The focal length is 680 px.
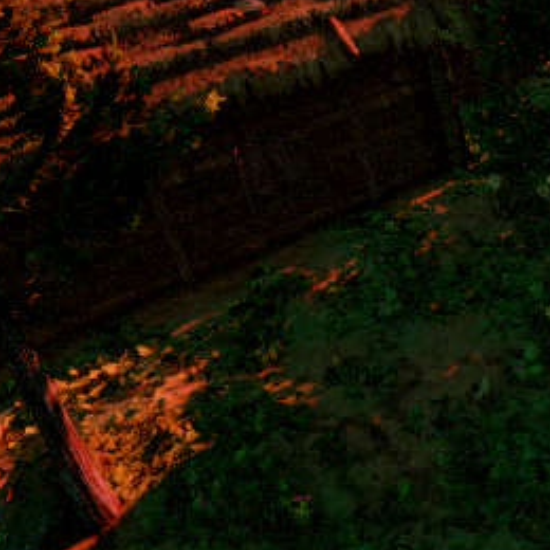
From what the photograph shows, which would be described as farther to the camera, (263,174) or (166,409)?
(263,174)

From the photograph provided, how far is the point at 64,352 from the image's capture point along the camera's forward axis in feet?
43.2

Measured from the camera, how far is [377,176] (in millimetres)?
14045

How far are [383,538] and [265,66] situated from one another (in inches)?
314

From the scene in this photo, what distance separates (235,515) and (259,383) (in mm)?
2878

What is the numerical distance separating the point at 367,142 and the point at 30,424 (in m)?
7.40

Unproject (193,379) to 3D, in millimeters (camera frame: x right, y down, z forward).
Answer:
(-1064, 1398, 10828)

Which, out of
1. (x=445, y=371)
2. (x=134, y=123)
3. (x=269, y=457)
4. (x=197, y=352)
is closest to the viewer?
(x=134, y=123)

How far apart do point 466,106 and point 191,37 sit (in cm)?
925

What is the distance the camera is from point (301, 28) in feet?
41.2

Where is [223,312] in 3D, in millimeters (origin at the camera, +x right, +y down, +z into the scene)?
(-787, 529, 12480)

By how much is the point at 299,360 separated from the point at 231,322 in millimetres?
1765

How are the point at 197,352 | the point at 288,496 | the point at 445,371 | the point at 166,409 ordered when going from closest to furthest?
the point at 288,496 < the point at 445,371 < the point at 166,409 < the point at 197,352

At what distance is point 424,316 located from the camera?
10567 mm

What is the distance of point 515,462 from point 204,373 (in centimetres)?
493

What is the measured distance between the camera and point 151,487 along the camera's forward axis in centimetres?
881

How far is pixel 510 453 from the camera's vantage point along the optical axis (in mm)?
7732

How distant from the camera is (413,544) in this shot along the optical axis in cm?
724

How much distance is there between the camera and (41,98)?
7.75m

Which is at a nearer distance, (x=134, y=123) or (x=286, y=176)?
(x=134, y=123)

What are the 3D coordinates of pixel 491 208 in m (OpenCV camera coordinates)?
(4.23, -1.27, 12.77)

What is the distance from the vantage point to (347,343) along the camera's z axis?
1066 cm

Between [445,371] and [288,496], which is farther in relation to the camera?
[445,371]
